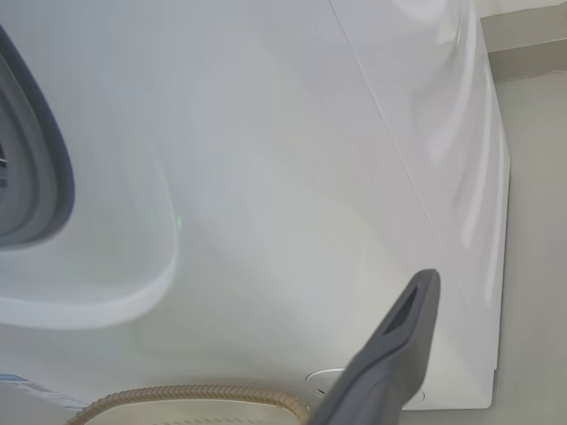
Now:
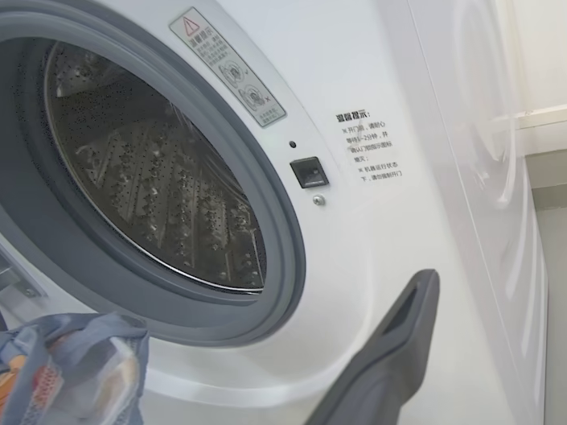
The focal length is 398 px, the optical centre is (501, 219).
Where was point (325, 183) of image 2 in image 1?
out of view
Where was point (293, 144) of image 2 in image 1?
out of view
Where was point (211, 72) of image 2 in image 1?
out of view
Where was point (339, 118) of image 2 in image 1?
out of view
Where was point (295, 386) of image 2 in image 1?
[128, 301]
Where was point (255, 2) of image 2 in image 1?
out of view
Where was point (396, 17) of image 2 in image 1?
out of view
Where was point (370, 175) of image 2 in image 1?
out of view
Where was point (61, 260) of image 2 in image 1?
out of view
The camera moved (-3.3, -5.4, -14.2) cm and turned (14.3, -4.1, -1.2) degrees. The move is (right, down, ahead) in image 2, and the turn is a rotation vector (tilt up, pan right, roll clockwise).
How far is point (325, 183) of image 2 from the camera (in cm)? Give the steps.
Same point in image 1: out of view, so can't triangulate
Estimated depth ≈ 27.9 cm
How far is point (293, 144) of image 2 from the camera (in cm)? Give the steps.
Same point in image 1: out of view, so can't triangulate
Estimated depth ≈ 26.8 cm
